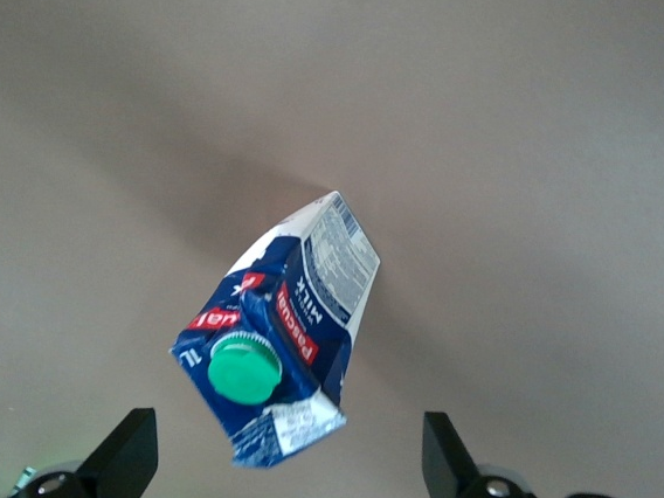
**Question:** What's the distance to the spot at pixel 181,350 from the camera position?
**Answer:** Roughly 212mm.

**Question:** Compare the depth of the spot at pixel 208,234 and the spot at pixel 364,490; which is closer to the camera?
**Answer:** That would be the spot at pixel 208,234.

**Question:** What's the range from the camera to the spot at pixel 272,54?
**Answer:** I'd say 329mm.

